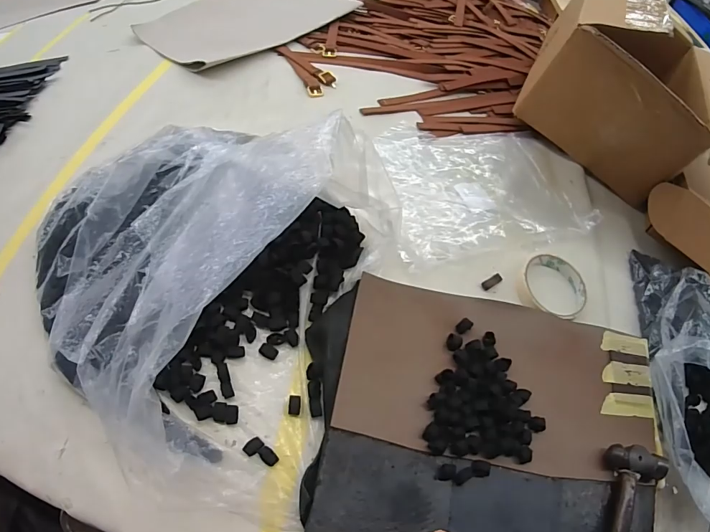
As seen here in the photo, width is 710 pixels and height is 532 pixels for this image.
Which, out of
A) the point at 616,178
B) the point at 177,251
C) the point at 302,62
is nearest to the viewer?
the point at 177,251

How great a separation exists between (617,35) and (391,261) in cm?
62.1

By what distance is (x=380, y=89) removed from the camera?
63.2 centimetres

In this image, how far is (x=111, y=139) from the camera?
0.522 meters

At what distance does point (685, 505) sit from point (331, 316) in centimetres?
47.4

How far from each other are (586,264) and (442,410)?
0.914 feet

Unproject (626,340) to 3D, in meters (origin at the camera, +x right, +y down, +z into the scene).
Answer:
(0.306, 0.078, 0.426)

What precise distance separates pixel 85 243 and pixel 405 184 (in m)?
0.360

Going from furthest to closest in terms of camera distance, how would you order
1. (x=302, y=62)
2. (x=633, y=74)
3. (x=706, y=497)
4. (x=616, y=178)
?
(x=302, y=62)
(x=616, y=178)
(x=633, y=74)
(x=706, y=497)

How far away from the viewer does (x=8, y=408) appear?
0.307 metres

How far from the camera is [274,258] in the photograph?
16.33 inches

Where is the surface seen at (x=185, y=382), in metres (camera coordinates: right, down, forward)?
(-0.147, 0.100, 0.357)

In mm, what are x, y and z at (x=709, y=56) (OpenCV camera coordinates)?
(671, -413, 566)

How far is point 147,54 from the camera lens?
639 mm

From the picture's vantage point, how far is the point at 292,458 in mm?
338

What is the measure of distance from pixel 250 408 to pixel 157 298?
0.140m

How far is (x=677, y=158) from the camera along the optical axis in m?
0.504

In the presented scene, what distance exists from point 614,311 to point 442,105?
0.387 meters

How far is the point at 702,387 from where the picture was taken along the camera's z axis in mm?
439

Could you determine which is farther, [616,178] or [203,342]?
[616,178]

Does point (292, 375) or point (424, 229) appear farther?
point (424, 229)

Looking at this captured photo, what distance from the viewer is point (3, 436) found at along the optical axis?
11.59 inches

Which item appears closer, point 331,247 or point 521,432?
point 521,432
